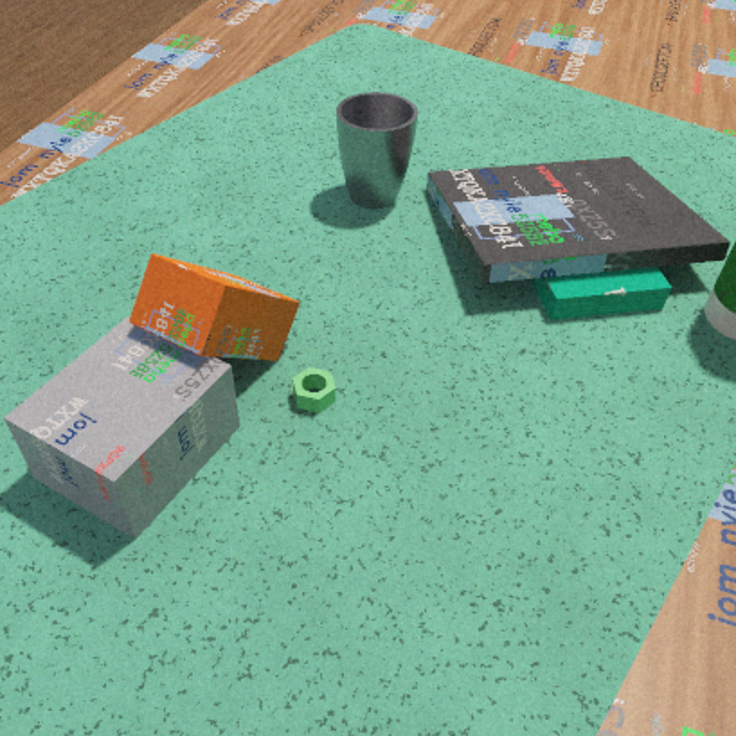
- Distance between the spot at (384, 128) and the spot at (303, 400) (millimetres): 216mm
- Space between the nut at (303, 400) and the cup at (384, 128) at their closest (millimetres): 152mm
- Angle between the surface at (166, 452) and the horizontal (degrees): 90 degrees
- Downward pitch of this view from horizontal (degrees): 45 degrees
